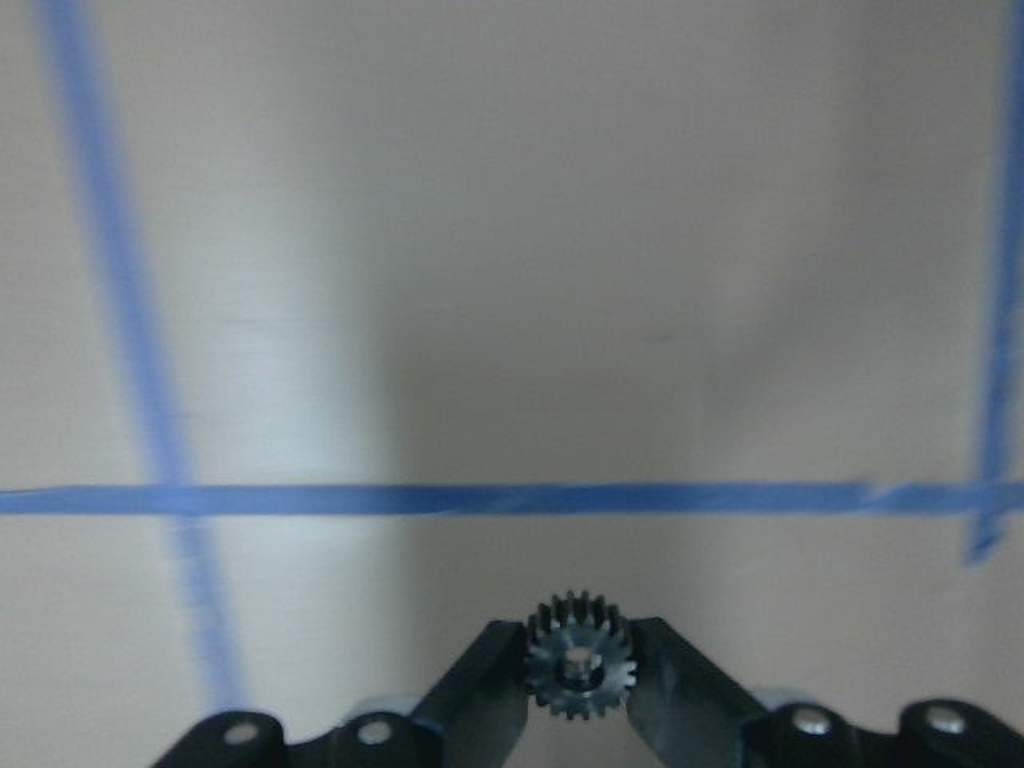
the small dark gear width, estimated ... 1.9 cm
